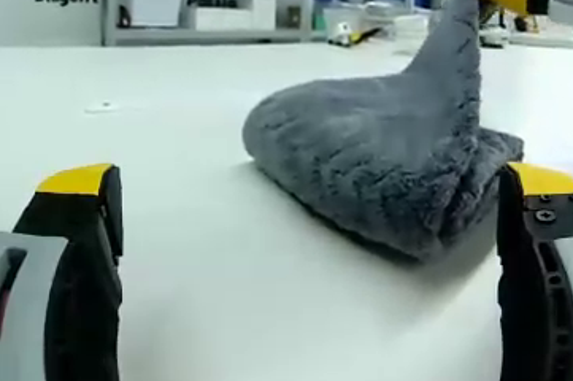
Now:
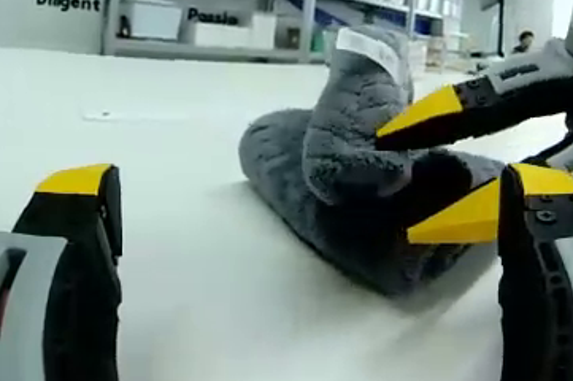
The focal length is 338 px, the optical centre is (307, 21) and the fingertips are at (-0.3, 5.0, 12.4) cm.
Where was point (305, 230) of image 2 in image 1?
[315, 205]
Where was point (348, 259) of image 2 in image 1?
[361, 230]
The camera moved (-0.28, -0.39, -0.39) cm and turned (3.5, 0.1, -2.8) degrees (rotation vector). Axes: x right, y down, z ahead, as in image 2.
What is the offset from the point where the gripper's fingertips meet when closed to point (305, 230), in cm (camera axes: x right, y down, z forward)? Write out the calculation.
In image 1: (315, 205)
Lens distortion: too large to triangulate
Depth ≈ 17.8 cm
Right of the camera ≈ -0.1 cm
Down from the camera ≈ 12.8 cm
From the fingertips = (right, down, depth) - fingertips = (-0.1, 12.8, 17.8) - (-0.3, 5.0, 12.4) = (0.2, 7.8, 5.4) cm
Between the fingers? no
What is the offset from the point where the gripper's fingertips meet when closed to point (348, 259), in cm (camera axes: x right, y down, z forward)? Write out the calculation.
In image 1: (361, 230)
Lens distortion: too large to triangulate
Depth ≈ 14.8 cm
Right of the camera ≈ 2.2 cm
Down from the camera ≈ 12.8 cm
From the fingertips = (right, down, depth) - fingertips = (2.2, 12.8, 14.8) - (-0.3, 5.0, 12.4) = (2.5, 7.8, 2.4) cm
Between the fingers? no
